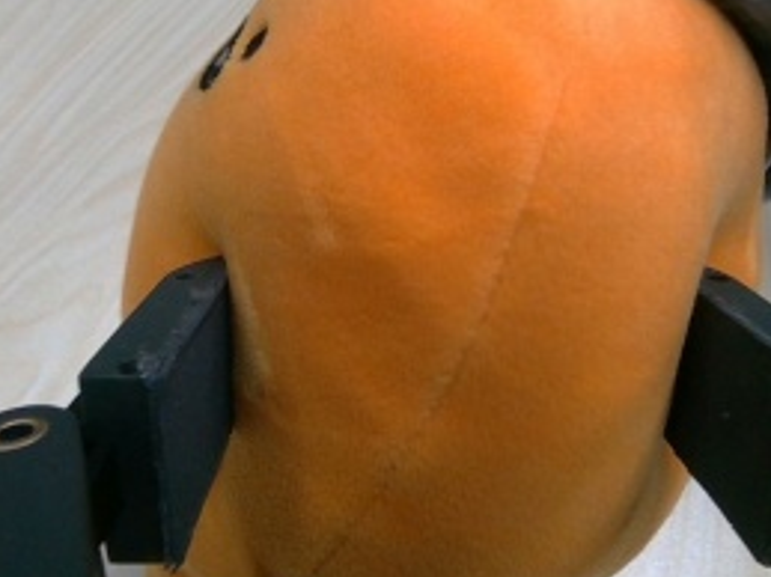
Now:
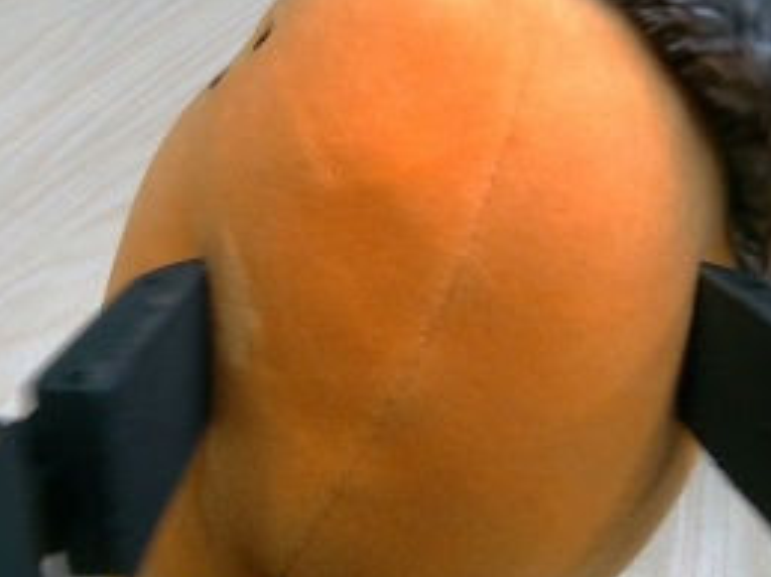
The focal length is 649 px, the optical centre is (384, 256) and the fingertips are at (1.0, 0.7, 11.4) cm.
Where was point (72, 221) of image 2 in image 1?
[74, 198]
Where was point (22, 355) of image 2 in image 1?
[45, 333]
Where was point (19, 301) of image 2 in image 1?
[35, 283]
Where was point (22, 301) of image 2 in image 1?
[38, 283]
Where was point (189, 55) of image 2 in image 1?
[168, 13]
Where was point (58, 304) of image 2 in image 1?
[71, 282]
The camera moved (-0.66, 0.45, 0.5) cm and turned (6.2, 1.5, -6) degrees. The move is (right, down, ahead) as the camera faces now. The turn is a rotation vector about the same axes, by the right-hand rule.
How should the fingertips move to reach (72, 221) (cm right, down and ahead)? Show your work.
Match in image 1: (74, 198)
Lens distortion: small, but the parallax is too slight for a reliable depth
Depth ≈ 22.4 cm
Right of the camera = (x − centre x) × depth / focal length = (72 − 384) × 22.4 / 649 = -10.8 cm
Down from the camera = (y − centre y) × depth / focal length = (221 − 256) × 22.4 / 649 = -1.2 cm
Offset = (right, down, depth) − fingertips = (-10.8, -1.2, 22.4) − (1.0, 0.7, 11.4) = (-11.8, -1.9, 11.0) cm
Is that point where the fingertips would close? no
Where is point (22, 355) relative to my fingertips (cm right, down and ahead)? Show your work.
Match in image 1: (45, 333)
Lens distortion: small, but the parallax is too slight for a reliable depth
Depth ≈ 18.1 cm
Right of the camera = (x − centre x) × depth / focal length = (22 − 384) × 18.1 / 649 = -10.1 cm
Down from the camera = (y − centre y) × depth / focal length = (355 − 256) × 18.1 / 649 = 2.8 cm
Offset = (right, down, depth) − fingertips = (-10.1, 2.8, 18.1) − (1.0, 0.7, 11.4) = (-11.1, 2.1, 6.7) cm
Is that point where the fingertips would close? no
